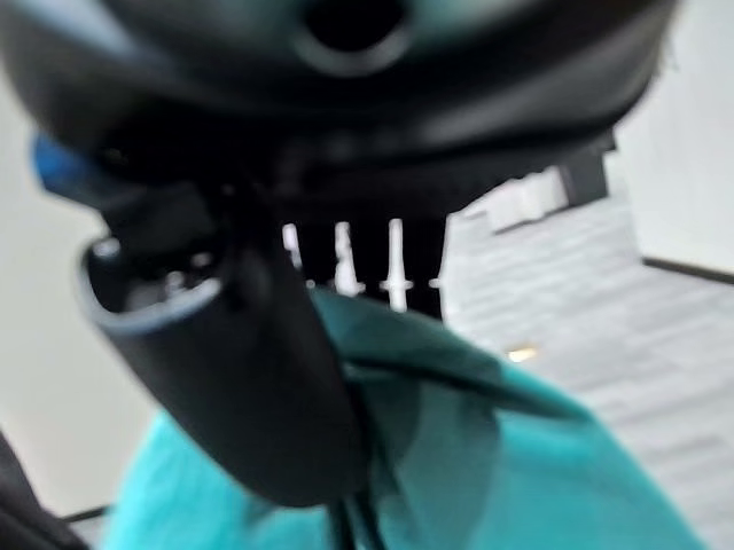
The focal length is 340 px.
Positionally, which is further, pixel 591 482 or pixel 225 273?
pixel 591 482

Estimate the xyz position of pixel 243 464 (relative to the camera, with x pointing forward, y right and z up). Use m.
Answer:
(0.081, -0.028, -0.041)

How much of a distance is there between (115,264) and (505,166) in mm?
84

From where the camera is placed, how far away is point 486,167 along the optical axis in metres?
0.069

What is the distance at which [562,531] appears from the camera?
87 mm

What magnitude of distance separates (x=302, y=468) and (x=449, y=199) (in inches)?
2.90

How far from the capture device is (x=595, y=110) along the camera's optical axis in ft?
0.208

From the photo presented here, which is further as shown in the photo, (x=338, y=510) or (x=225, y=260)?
(x=338, y=510)

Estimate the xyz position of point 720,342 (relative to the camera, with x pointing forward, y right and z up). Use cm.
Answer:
(103.4, 107.1, -16.7)

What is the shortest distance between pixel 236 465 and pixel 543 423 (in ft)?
0.273

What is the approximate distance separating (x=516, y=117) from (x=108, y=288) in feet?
0.284

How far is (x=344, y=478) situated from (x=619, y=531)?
0.074 meters

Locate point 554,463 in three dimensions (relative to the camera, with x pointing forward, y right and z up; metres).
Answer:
(0.092, 0.050, -0.047)

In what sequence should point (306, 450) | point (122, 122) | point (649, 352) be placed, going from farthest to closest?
1. point (649, 352)
2. point (306, 450)
3. point (122, 122)

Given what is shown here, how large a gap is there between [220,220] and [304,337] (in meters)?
0.030

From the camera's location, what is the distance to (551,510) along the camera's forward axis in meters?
0.088

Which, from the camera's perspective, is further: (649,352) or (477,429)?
(649,352)

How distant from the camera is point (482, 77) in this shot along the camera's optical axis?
0.188 ft

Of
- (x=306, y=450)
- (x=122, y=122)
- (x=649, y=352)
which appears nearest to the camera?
(x=122, y=122)

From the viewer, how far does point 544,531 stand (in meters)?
0.087

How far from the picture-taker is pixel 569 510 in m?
0.088

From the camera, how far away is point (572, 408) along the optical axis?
104mm

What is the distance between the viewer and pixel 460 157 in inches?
2.59
